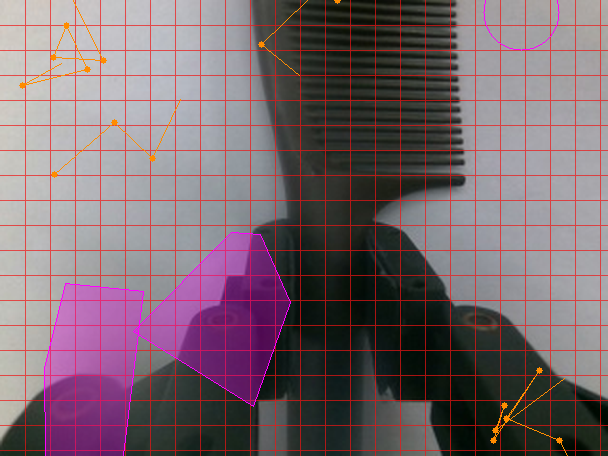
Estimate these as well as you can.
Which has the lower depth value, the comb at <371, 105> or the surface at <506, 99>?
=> comb at <371, 105>
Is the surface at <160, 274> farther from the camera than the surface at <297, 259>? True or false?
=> True.
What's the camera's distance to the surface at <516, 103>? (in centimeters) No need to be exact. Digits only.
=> 11
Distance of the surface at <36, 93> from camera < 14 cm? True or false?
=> True.
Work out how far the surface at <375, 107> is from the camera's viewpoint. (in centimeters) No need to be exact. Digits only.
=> 8
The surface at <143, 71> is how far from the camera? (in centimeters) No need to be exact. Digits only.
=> 11
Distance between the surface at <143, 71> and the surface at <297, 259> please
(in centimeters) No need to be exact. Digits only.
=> 7
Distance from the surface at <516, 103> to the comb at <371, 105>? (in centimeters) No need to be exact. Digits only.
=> 5
